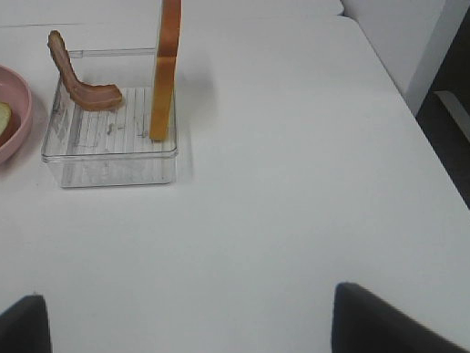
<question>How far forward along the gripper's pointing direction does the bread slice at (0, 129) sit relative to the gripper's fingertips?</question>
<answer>0.395 m</answer>
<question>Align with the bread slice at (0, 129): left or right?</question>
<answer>left</answer>
